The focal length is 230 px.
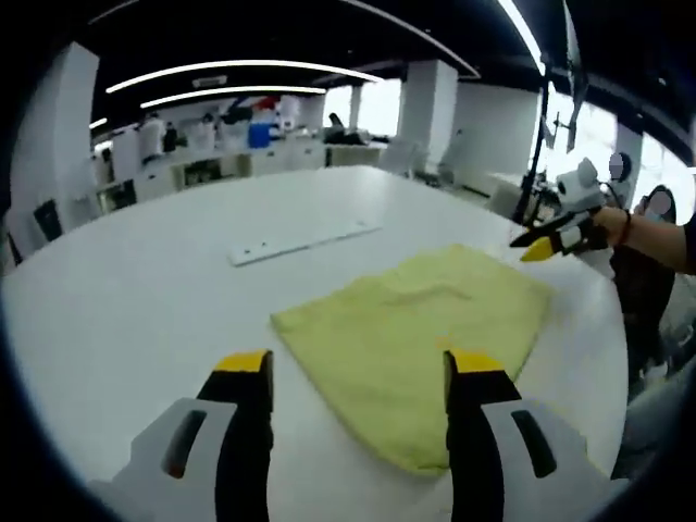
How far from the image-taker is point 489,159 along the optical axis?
141.36 inches

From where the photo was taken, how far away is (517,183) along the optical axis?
180.5cm

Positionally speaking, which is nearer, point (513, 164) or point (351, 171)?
point (351, 171)

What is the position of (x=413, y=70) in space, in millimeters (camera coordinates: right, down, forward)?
(1058, -3592, 3178)

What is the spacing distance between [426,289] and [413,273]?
0.039 metres

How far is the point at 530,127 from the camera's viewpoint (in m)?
2.745

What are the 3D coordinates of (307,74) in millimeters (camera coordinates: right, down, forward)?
(-1269, -4803, 4453)

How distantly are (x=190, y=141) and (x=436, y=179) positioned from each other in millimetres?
3059

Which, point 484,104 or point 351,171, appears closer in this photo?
point 351,171

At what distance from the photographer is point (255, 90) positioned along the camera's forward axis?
4447 millimetres

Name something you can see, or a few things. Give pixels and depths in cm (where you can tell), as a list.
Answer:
- flat white strip (305,239): 38.9 cm
- white table (141,294)
- pale yellow garment (418,332): 22.9 cm

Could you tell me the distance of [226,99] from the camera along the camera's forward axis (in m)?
4.150

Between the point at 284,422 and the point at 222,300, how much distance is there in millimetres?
166

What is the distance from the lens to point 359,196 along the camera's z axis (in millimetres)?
631

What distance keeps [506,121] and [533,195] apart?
387.0 cm

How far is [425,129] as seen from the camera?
3544mm

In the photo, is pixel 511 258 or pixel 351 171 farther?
pixel 351 171

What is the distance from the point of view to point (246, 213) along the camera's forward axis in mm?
475
